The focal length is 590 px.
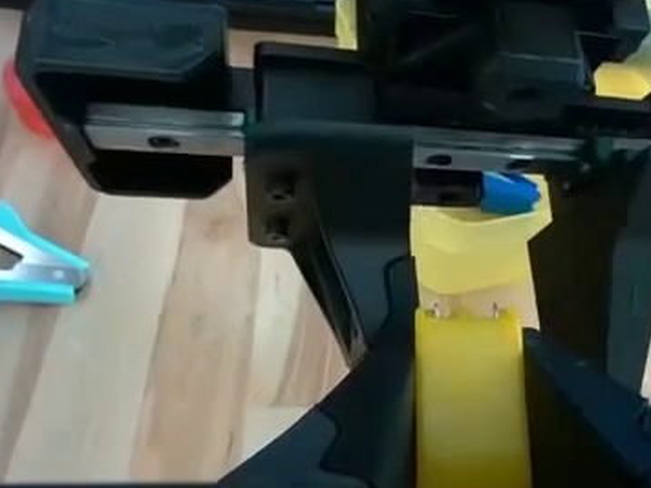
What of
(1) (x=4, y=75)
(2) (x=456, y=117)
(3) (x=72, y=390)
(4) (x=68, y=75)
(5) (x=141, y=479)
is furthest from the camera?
(1) (x=4, y=75)

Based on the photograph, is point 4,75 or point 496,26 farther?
point 4,75

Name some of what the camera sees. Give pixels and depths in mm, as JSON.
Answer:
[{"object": "yellow stapler", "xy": [474, 419], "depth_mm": 85}]

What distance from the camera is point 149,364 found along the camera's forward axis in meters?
0.27

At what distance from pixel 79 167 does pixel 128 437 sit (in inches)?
5.99

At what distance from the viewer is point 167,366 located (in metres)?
0.27

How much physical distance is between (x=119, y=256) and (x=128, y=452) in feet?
0.33

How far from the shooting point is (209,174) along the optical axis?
0.504 ft

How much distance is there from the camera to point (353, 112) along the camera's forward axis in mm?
116

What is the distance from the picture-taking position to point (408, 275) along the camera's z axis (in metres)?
0.11

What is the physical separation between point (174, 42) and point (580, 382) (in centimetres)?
8.5

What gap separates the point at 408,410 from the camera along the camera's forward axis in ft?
0.27

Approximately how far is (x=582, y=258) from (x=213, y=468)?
17.8 centimetres

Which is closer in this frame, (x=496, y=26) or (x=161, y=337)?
(x=496, y=26)

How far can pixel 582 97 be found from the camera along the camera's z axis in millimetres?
123

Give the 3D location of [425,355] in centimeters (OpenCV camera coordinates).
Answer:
(1.6, 1.7, 9.1)

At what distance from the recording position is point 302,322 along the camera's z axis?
0.948 ft

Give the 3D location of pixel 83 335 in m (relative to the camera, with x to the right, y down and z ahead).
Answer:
(-0.106, 0.041, 0.283)
